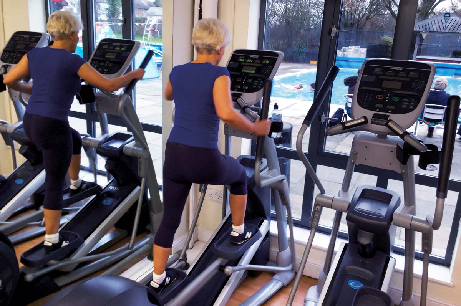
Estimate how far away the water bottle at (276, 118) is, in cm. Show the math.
Edges: (277, 102), (276, 138)
Physical size ≈ 22.6 cm
Size in the image = √((277 − 276)² + (138 − 102)²) = 36 px
Focal length ≈ 400 px
Distance = focal length × physical size ÷ size in the image = 400 × 22.6 ÷ 36 = 251.1 cm
